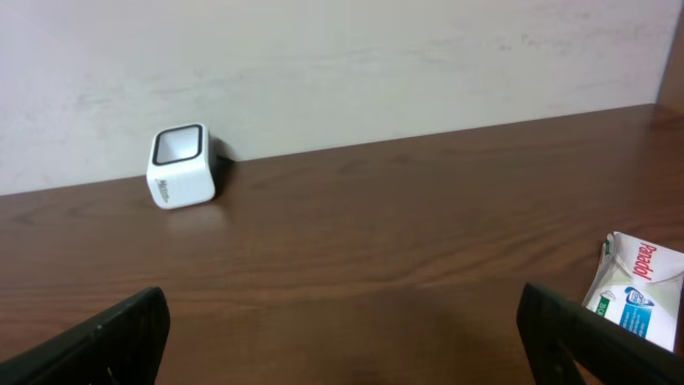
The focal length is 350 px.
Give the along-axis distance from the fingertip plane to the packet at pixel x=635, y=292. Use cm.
12.5

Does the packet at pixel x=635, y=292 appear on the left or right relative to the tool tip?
right

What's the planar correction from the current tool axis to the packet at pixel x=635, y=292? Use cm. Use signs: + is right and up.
[21.4, -9.9]

